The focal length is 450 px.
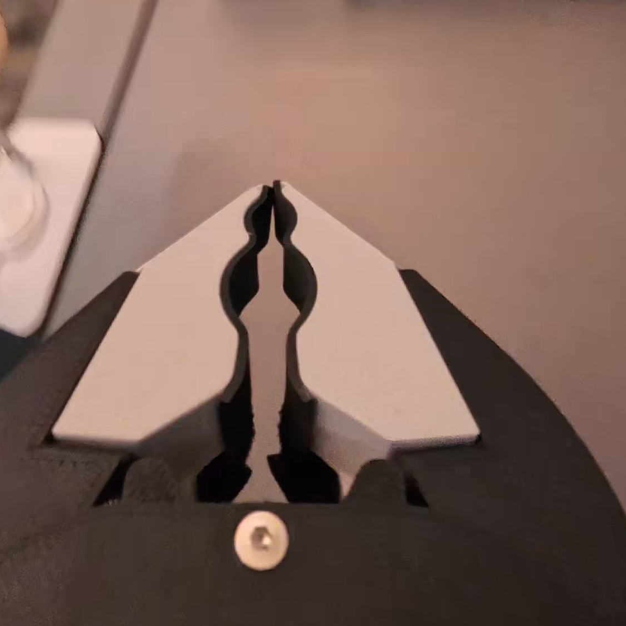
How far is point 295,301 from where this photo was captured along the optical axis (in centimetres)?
11.0

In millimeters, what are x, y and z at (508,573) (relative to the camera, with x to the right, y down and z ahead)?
(20, 26, 56)

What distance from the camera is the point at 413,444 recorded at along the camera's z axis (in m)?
0.070

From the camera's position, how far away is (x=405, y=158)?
30.9cm

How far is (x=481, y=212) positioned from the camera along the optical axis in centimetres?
28.9

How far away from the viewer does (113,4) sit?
0.448 metres

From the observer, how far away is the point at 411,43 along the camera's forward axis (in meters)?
0.312

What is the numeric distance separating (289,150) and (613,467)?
10.97 inches

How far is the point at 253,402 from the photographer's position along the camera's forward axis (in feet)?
1.106

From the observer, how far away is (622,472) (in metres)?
0.259

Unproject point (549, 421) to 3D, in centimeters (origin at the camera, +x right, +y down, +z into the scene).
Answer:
(3.4, 1.4, 7.4)

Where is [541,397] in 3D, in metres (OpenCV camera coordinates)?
(0.035, 0.011, 0.077)

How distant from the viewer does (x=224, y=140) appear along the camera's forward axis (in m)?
0.368

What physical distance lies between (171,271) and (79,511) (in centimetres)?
4.8
